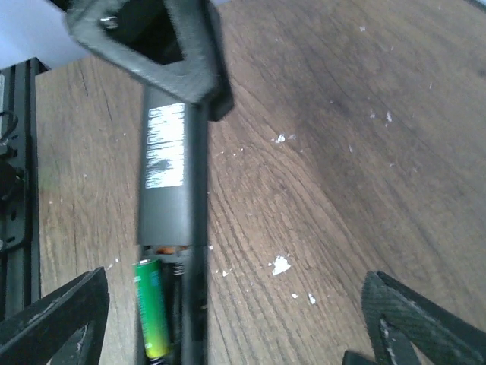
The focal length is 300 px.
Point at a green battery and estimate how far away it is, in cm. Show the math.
Position in the image: (152, 307)
Edges: (139, 311), (165, 308)
Span in the image = sqrt((165 - 139)^2 + (311 - 308)^2) = 26 px
Real span ≈ 1.1 cm
Depth = focal length * real span / span in the image = 300 * 1.1 / 26 = 12.7 cm
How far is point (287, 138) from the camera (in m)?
0.383
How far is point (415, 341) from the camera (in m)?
0.072
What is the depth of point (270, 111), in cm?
41.0
